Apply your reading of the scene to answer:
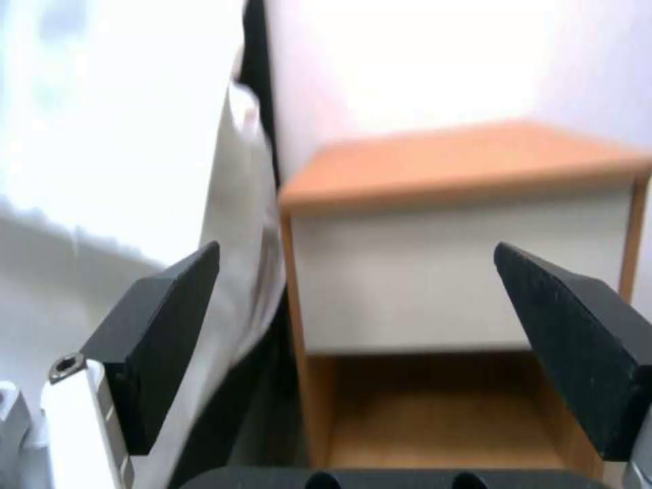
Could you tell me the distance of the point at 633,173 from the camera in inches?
12.12

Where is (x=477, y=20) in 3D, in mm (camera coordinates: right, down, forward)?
(277, -301, 602)

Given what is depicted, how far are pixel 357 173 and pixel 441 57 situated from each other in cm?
34.1

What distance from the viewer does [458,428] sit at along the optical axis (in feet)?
1.928

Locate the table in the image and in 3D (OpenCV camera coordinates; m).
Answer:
(468, 164), at (0.163, -0.067, 0.377)

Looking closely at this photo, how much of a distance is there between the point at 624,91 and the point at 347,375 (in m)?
0.659

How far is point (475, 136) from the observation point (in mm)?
534

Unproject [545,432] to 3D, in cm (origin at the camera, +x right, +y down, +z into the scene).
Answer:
(37.1, 23.9, 55.3)

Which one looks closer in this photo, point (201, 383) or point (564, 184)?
point (201, 383)

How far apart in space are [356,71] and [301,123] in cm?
13.4

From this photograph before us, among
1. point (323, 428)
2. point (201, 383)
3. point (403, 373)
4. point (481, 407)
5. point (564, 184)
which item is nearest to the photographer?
point (201, 383)

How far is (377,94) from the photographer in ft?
2.163

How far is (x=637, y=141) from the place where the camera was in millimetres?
612

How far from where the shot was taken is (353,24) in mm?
634

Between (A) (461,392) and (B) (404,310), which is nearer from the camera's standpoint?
(B) (404,310)

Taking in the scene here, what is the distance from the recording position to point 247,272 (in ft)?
0.922

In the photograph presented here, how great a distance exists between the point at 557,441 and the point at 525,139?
356 mm

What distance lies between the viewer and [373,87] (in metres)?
0.658
